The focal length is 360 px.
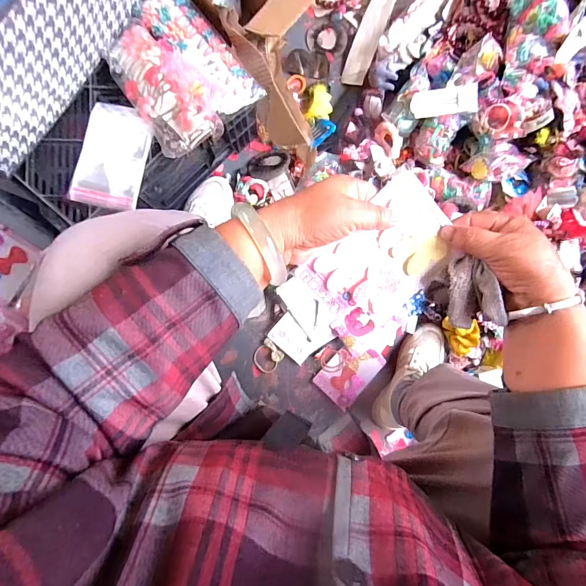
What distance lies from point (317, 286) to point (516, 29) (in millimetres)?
746

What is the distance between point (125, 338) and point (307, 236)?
0.147m

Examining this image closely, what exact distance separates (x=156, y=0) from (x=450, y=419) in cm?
77.1

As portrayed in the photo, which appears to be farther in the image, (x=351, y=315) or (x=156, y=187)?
(x=156, y=187)

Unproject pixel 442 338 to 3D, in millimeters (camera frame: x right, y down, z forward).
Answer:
(335, 101, 765)

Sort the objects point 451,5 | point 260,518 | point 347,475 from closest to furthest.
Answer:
point 260,518, point 347,475, point 451,5

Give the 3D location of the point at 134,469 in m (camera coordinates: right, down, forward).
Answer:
(-0.098, 0.111, 0.243)

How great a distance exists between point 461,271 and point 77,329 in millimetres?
298

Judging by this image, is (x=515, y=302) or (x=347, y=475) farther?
(x=515, y=302)

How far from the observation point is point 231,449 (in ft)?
0.887

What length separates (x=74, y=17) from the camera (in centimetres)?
49.1

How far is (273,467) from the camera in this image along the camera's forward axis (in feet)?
0.866

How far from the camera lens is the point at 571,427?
25.4 centimetres

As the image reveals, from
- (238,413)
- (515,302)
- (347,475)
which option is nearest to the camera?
(347,475)

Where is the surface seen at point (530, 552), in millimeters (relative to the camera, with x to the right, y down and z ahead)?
(185, 201, 265)

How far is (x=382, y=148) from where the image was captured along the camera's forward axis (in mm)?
778

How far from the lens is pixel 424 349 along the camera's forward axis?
2.434 ft

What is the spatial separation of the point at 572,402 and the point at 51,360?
0.367m

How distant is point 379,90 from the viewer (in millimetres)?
760

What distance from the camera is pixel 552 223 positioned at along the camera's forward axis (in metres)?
0.705

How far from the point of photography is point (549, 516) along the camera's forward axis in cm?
25.8

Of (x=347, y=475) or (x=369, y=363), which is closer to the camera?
(x=347, y=475)

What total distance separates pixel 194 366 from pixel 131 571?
0.128 m
